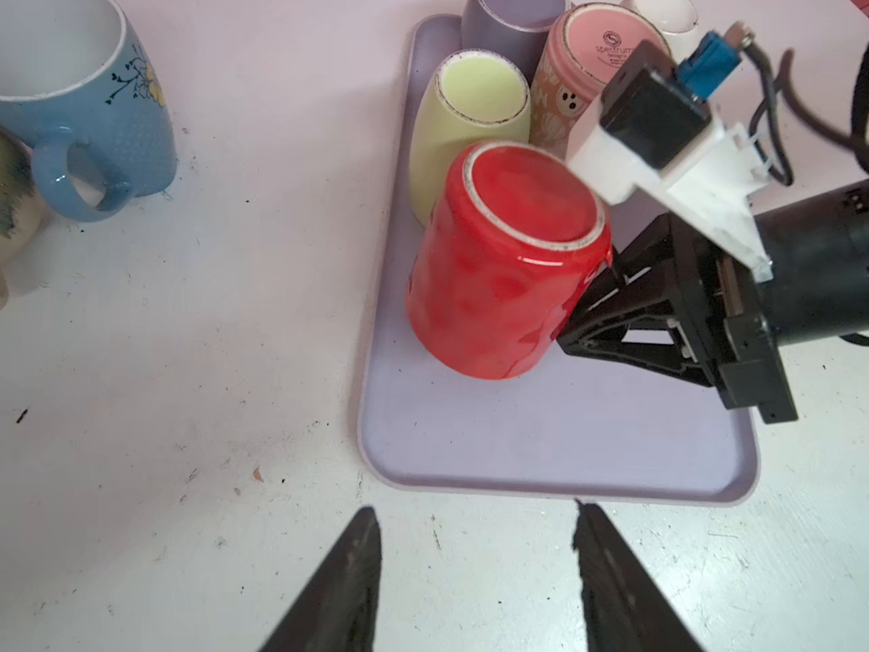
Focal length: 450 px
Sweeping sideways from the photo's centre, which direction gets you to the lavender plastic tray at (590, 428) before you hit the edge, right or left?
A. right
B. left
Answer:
A
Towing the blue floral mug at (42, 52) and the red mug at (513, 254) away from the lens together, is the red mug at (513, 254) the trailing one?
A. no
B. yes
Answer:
B
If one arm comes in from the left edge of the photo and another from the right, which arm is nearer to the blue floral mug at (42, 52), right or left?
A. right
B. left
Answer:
B
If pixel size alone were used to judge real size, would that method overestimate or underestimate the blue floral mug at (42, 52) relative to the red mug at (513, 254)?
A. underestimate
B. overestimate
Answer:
A
